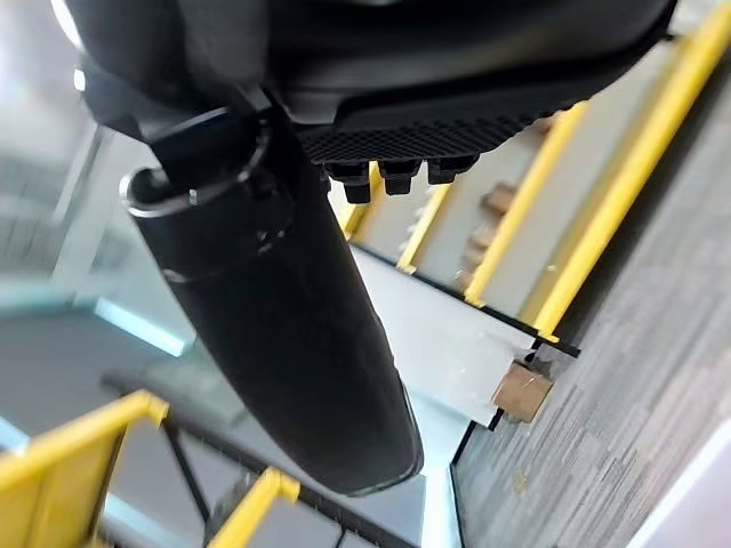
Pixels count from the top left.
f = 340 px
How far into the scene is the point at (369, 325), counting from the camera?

Somewhere near 0.073 meters.

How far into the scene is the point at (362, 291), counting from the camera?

Somewhere near 0.071 meters.

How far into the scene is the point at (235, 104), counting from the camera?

Somewhere near 0.048 meters.

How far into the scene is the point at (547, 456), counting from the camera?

Somewhere near 1.447 meters.

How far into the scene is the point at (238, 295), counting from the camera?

Somewhere near 0.058 meters.

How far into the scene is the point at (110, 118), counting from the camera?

Somewhere near 0.048 meters.

